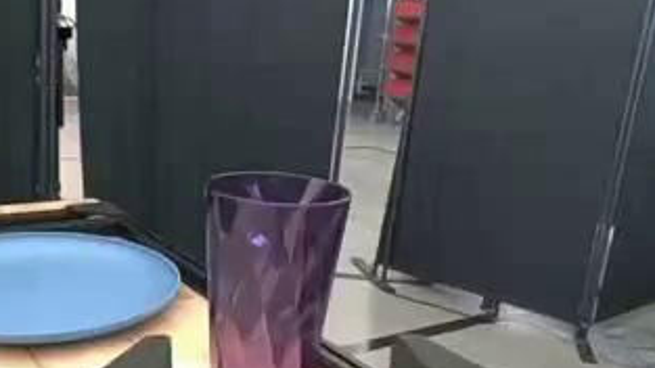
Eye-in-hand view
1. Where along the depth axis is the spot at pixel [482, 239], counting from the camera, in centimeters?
approx. 293.9 cm
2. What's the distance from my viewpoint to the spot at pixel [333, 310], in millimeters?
approx. 2754 mm
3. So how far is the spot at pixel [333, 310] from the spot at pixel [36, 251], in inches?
approx. 84.1 in
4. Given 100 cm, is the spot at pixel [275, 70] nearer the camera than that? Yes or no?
no
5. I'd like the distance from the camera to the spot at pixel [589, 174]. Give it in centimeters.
approx. 269.1 cm
